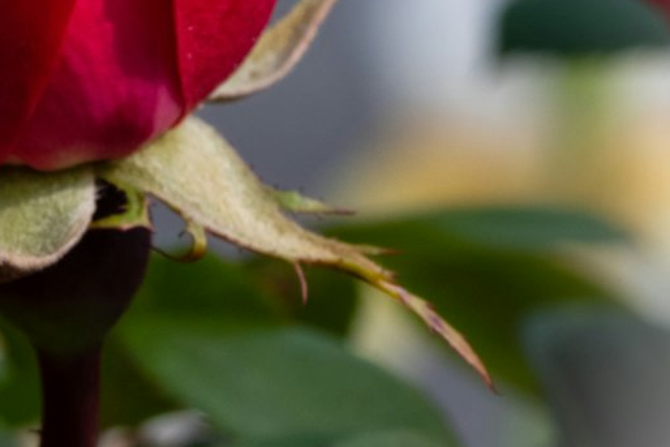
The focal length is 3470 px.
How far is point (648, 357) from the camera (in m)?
0.376
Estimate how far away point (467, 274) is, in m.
0.422
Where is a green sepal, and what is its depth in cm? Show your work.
Position in the image: (256, 215)
Edge pixels: (142, 149), (486, 375)
Span in the image = √((486 - 142)² + (375 - 149)²) = 412 px
Actual span ≈ 3.4 cm
Distance = focal length · actual span / span in the image = 3470 · 3.4 / 412 = 28.6 cm
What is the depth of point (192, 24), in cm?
27.7
